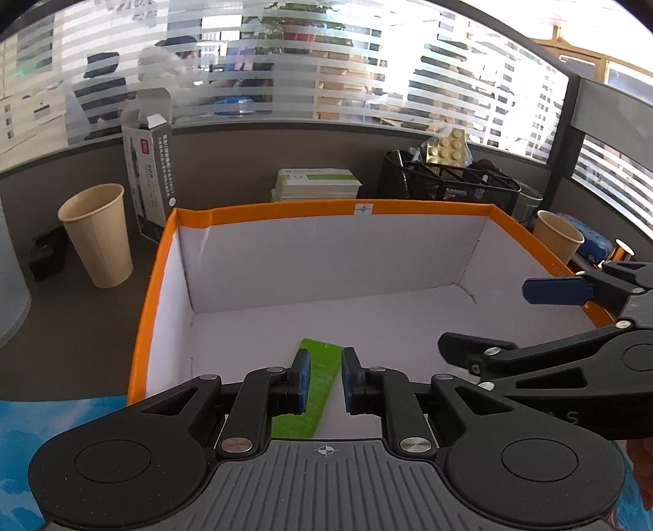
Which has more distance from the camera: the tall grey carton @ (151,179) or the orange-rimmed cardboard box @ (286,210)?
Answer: tall grey carton
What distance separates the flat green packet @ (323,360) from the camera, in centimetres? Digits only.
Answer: 22.2
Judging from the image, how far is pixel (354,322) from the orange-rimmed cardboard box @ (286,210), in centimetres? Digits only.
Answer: 11.6
